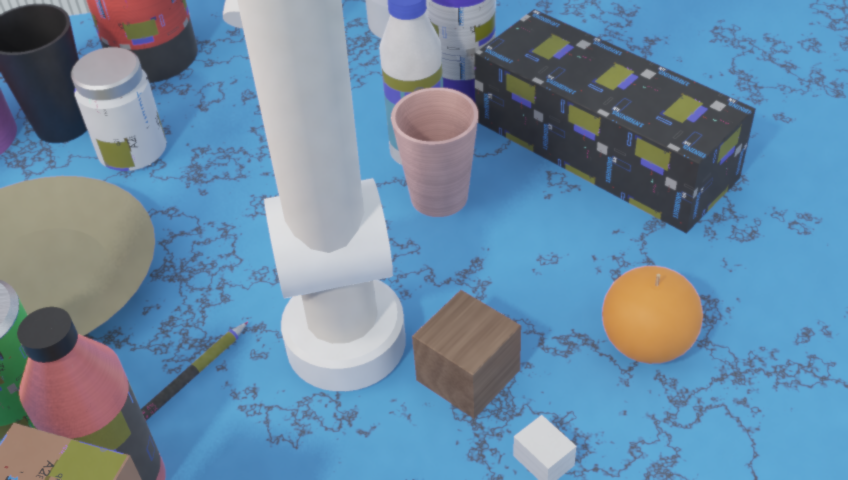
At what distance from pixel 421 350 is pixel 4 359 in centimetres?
26.8

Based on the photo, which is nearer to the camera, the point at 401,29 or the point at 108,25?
the point at 401,29

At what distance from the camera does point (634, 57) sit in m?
0.880

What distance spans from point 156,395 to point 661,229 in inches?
16.09

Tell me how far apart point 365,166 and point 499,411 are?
276 mm

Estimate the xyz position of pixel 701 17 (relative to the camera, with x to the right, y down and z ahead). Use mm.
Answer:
(271, -217, 1042)

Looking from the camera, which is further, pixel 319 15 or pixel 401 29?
pixel 401 29

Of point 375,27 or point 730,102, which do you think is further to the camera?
point 375,27

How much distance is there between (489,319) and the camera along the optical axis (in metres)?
0.730

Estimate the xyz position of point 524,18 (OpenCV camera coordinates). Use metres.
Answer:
(0.087, -0.192, 0.926)

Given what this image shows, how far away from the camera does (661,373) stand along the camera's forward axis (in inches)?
29.76

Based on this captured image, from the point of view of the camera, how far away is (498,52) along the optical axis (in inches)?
35.21

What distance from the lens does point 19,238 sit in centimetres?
87.6

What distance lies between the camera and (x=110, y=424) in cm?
63.4

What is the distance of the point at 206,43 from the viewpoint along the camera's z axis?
1.055 metres

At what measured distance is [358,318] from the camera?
0.732 metres

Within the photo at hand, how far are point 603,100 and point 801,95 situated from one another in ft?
0.738
